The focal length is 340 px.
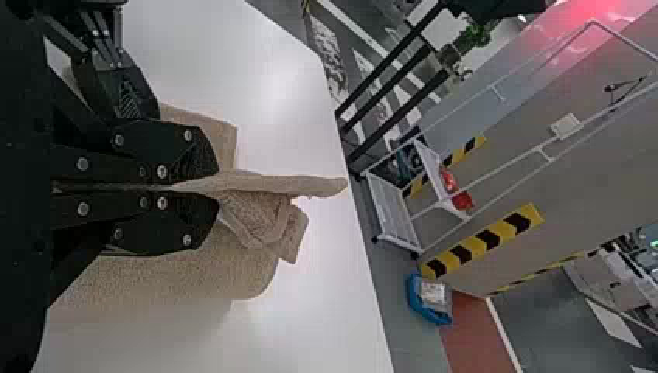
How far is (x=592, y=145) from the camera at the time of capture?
5.533 ft

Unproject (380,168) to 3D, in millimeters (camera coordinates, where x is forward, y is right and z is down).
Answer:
(2690, 373, -131)

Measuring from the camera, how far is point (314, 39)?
3605 millimetres

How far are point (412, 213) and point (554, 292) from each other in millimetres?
3146

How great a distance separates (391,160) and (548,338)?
2296 millimetres

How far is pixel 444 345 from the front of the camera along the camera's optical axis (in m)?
1.93

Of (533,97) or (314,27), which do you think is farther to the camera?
(314,27)

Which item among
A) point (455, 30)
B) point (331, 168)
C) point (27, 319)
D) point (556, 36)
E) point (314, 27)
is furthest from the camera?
point (455, 30)

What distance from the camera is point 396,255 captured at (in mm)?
2163

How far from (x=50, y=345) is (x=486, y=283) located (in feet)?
8.52

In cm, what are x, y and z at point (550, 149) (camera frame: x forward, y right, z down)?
(184.1, 118.9, -19.3)

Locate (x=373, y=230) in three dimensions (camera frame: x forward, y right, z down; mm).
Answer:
(2119, 245, 287)

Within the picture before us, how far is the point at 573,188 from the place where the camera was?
5.610ft

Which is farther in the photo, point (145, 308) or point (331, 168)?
point (331, 168)

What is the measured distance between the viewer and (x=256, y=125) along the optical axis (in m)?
0.52

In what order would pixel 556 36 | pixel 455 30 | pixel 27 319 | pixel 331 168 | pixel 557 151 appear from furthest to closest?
pixel 455 30
pixel 556 36
pixel 557 151
pixel 331 168
pixel 27 319

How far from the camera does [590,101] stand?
1.80 m

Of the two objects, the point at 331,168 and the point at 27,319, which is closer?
the point at 27,319

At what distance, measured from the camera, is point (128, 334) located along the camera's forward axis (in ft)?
0.81

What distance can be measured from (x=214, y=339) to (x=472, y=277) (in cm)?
232.7

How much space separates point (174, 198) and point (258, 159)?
0.30 meters

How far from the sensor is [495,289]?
8.204ft

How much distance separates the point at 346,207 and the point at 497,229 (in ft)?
5.57
